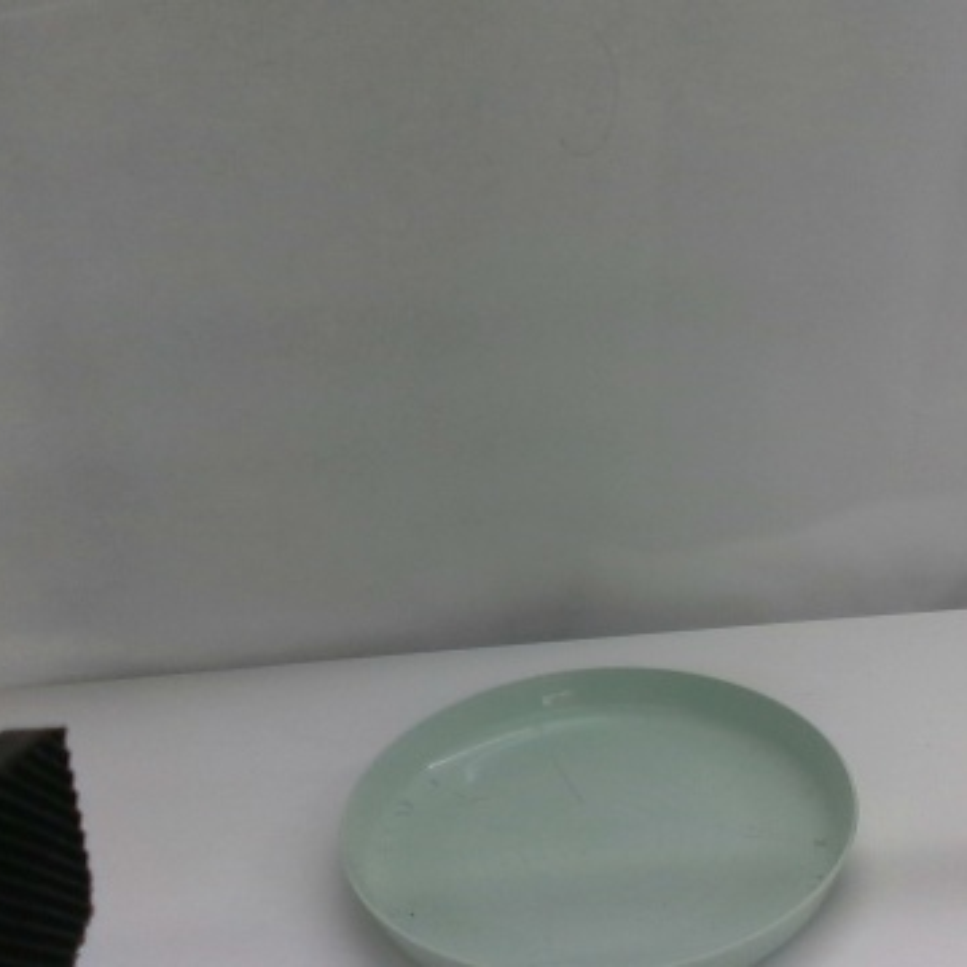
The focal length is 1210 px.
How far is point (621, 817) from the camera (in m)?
0.456
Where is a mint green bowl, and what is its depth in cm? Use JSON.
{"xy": [605, 817], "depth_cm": 45.7}
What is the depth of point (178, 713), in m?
0.572
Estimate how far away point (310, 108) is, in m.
0.534
